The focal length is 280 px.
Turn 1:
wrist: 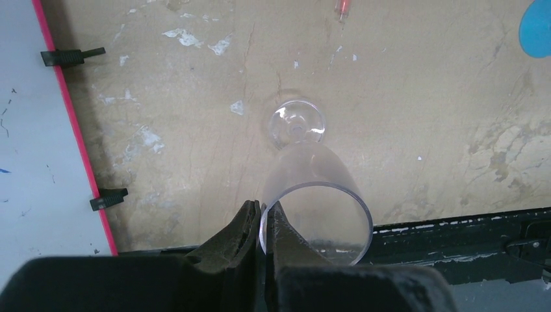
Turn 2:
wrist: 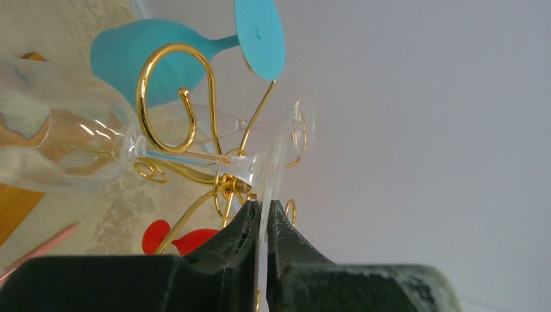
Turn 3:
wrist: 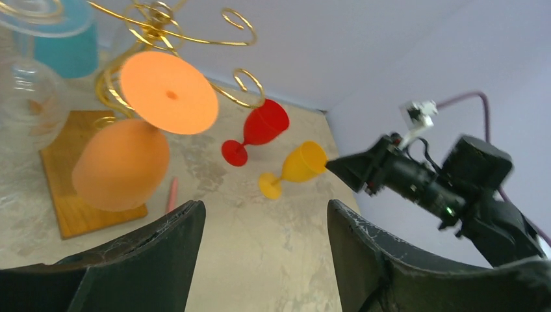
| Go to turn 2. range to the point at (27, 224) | 363 mm |
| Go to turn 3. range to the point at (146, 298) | 82 mm |
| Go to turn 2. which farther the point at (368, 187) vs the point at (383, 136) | the point at (368, 187) |
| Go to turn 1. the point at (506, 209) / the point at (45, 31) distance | 623 mm |
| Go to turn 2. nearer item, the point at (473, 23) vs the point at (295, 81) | the point at (473, 23) |
